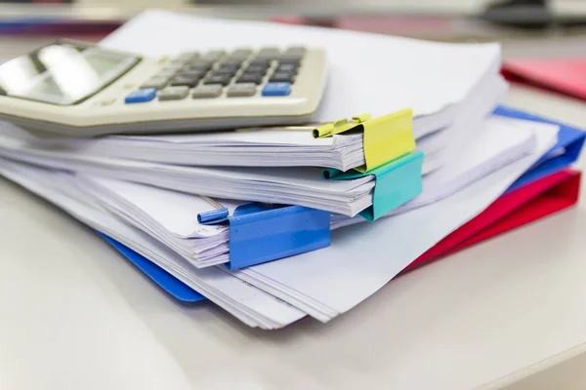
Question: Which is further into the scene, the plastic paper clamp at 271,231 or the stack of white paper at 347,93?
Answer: stack of white paper

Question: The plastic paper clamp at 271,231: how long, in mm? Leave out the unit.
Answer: 60

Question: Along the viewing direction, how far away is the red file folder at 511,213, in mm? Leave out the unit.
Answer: 485

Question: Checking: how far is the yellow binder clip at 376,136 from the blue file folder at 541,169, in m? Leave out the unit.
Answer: 0.141

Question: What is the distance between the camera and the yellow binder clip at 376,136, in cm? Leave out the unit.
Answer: 40.8

